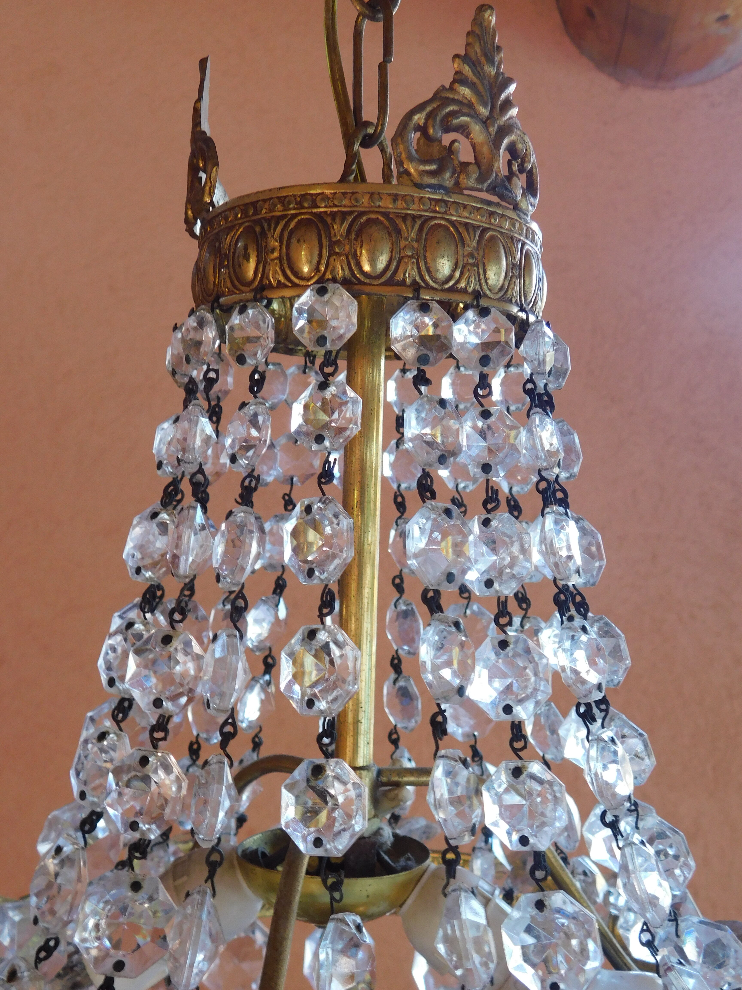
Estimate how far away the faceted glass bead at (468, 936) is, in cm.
19.9
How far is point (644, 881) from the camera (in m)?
0.233
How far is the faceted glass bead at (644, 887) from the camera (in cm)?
23.8
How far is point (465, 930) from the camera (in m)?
0.194
